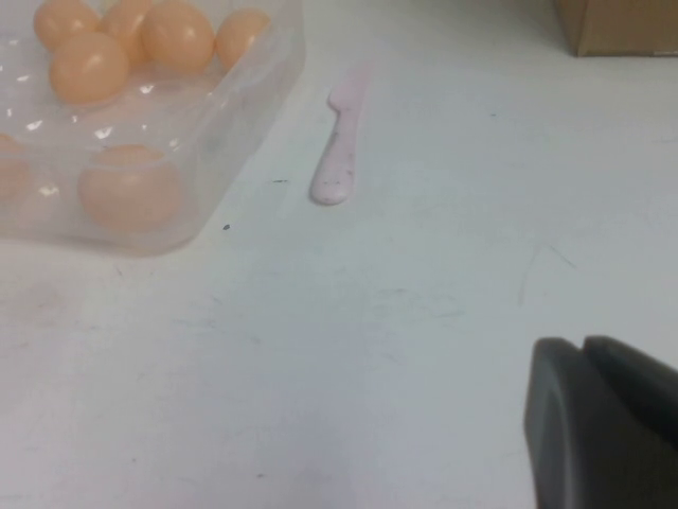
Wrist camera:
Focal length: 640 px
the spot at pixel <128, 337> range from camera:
29 cm
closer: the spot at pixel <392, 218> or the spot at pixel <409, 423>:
The spot at pixel <409, 423>
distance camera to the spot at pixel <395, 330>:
28 cm
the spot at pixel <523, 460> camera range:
23 cm
